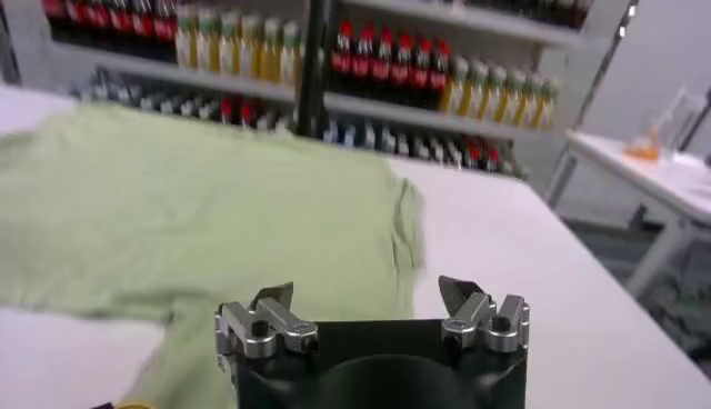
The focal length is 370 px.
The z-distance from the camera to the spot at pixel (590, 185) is 2.23 meters.
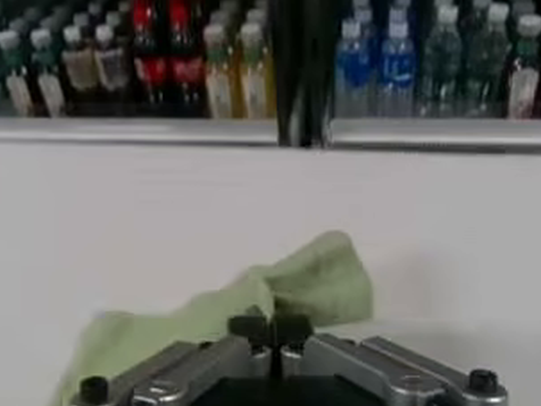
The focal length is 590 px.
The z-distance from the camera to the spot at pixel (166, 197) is 0.35 meters.
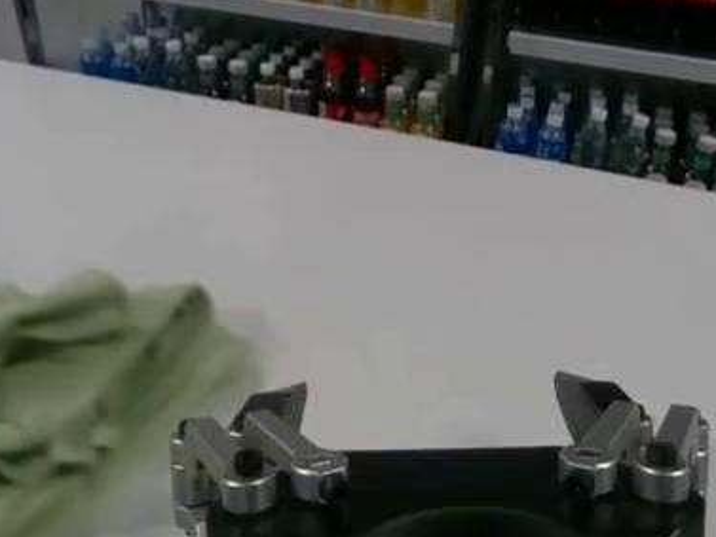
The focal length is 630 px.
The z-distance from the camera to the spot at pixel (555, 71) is 1.39 meters.
